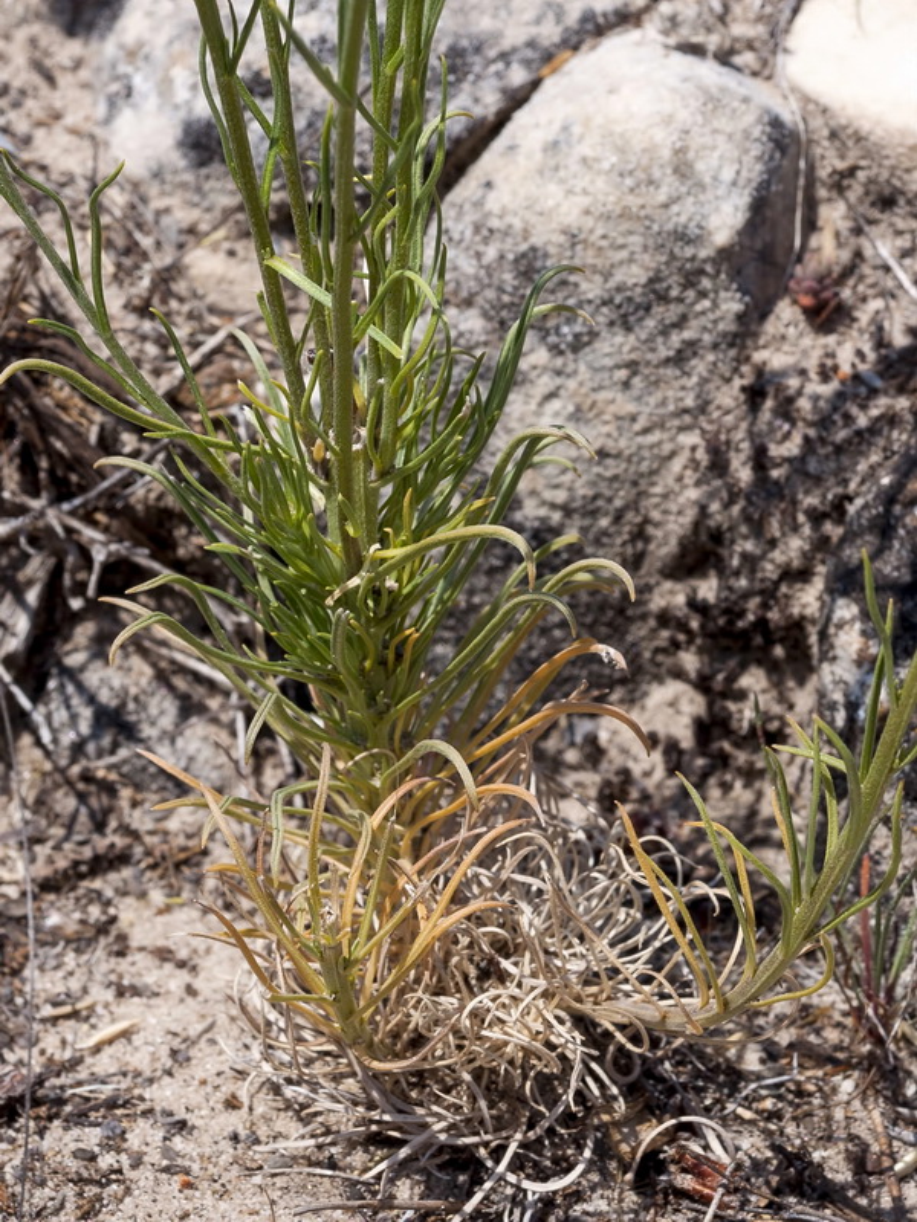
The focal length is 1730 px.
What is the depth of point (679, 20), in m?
0.514
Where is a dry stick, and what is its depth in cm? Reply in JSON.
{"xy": [379, 1205], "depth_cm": 38.2}
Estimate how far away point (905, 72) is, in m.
0.487
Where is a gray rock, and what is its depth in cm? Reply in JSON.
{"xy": [648, 272], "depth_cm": 47.8}
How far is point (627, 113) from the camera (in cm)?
48.2
